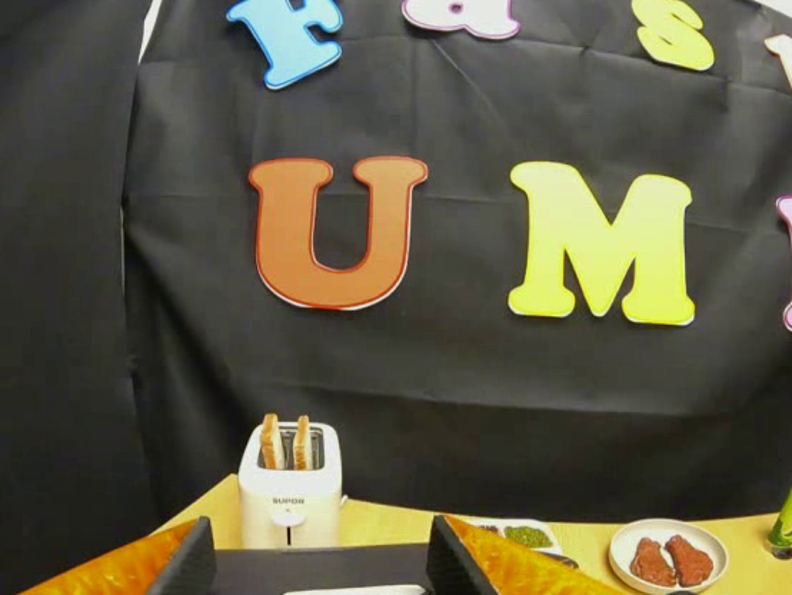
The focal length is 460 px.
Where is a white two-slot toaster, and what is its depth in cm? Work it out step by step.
Location: (289, 489)
Opposite edges: (240, 487), (341, 484)
Apparent size = √((341 − 240)² + (487 − 484)²) = 101 px
Real size ≈ 11.0 cm
Depth = focal length × real size / apparent size = 460 × 11.0 / 101 = 50.1 cm
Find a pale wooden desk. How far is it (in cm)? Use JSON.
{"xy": [413, 524], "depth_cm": 63.2}
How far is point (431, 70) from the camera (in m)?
0.68
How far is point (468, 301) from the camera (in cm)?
71.5
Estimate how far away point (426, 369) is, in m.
0.74
